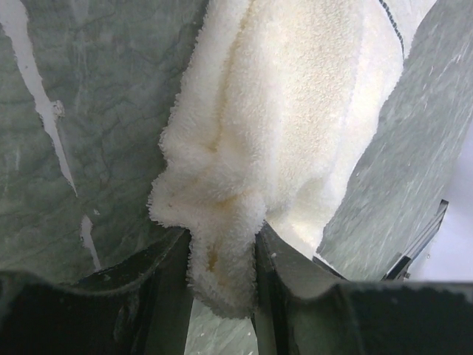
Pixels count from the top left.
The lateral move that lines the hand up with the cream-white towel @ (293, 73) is 1.1 in right.
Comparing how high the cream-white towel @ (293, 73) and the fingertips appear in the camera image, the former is higher.
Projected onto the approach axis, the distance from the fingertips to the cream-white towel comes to 1.2 in.
